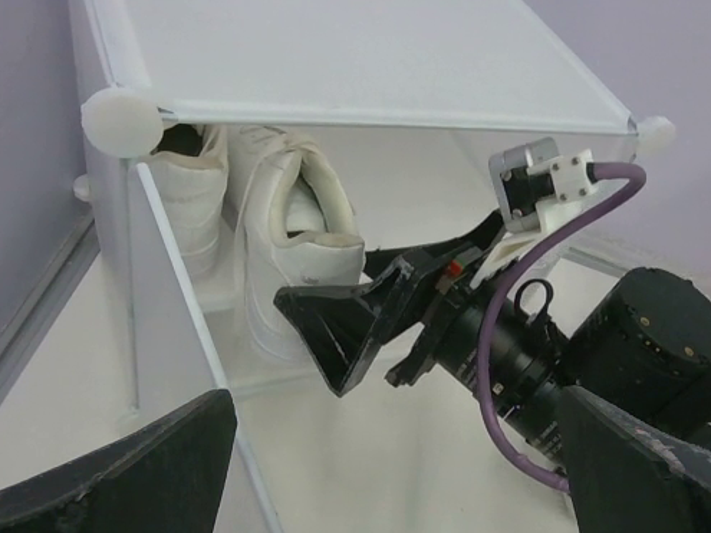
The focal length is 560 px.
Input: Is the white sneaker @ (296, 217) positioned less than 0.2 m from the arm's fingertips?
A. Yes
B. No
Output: B
